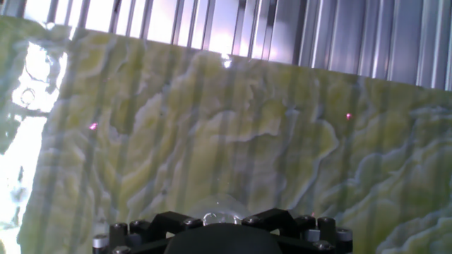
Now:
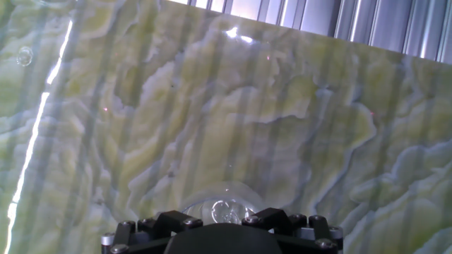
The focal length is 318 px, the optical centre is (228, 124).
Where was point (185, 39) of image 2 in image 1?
[170, 73]
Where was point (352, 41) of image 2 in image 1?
[313, 67]
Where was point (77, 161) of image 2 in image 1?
[80, 186]
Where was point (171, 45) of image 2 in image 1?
[158, 79]
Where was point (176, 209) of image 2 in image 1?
hidden
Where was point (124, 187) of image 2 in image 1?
[123, 206]
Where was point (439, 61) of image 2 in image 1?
[388, 79]
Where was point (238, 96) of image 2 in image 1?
[219, 119]
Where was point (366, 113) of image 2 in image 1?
[329, 128]
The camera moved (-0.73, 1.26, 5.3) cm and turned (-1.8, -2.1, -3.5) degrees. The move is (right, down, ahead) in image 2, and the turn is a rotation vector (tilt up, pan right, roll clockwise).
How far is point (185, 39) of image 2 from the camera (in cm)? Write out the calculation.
In image 1: (170, 73)
Lens distortion: small
Corrected for the turn = (170, 73) rotated by (1.8, 2.1, 3.5) degrees = (185, 60)
Disparity in y = 60 − 39 = 21 px
Pixels from centre = 60 − 124 = -64 px
Depth = (focal length × move down − pixels from centre × move ahead) ÷ disparity = (318 × 1.26 − (-64) × 5.3) ÷ 21 = (400.68 − (-339.2)) ÷ 21 = 739.88 ÷ 21 = 35.2 cm
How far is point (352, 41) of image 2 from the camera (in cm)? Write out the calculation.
In image 1: (313, 67)
Lens distortion: small
Corrected for the turn = (313, 67) rotated by (1.8, 2.1, 3.5) degrees = (330, 62)
Disparity in x = 330 − 352 = -22 px
Pixels from centre = 330 − 228 = 102 px
Depth = (focal length × move right − pixels from centre × move ahead) ÷ disparity = (318 × (-0.73) − 102 × 5.3) ÷ (-22) = (-232.14 − 540.6) ÷ (-22) = -772.74 ÷ (-22) = 35.1 cm
